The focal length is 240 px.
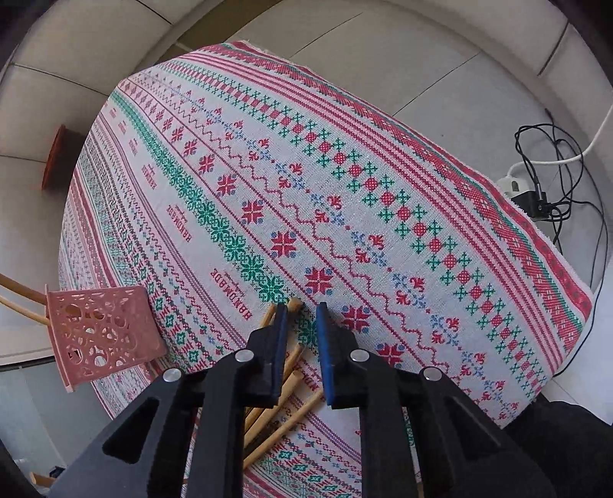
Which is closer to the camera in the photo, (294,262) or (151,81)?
(294,262)

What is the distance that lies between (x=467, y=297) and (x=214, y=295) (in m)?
0.15

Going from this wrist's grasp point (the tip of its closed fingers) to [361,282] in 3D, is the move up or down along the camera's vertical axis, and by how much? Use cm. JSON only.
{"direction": "up", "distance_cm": 2.1}

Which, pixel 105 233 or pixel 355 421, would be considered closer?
pixel 355 421

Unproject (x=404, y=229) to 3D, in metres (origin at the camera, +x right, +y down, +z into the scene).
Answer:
(0.050, -0.012, 0.109)

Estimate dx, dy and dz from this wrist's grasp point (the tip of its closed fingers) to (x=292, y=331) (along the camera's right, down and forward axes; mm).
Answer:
(-7, 9, 2)

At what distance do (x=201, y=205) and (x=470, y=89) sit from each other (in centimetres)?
51.0

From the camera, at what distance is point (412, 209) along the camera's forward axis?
10.7 cm

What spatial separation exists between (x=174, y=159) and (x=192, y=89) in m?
0.07

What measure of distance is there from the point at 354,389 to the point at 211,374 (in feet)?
0.15

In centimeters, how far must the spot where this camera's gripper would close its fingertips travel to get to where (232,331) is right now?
5.2

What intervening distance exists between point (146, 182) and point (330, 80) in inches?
15.86

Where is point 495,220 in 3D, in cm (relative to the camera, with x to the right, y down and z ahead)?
(10.4, -1.8, 9.5)

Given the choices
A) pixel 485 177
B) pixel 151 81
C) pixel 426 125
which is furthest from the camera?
pixel 426 125

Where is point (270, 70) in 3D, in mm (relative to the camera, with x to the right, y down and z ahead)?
(-24, -139, 140)

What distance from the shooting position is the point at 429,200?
0.10 m

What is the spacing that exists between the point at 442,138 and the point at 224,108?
0.35 meters

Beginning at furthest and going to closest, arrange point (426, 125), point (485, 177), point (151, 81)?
1. point (426, 125)
2. point (151, 81)
3. point (485, 177)

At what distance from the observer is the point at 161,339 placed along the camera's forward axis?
0.17m

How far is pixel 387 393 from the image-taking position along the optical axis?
2.30 inches

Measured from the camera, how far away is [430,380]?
0.06 m

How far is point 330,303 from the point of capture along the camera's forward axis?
0.12 meters

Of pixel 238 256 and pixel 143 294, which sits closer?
pixel 238 256

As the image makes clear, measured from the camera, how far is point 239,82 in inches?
5.71

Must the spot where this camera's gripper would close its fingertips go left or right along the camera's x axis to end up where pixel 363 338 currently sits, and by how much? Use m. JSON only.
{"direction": "right", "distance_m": 0.031}

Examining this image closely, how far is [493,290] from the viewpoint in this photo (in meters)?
0.09

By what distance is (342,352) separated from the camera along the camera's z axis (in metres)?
0.08
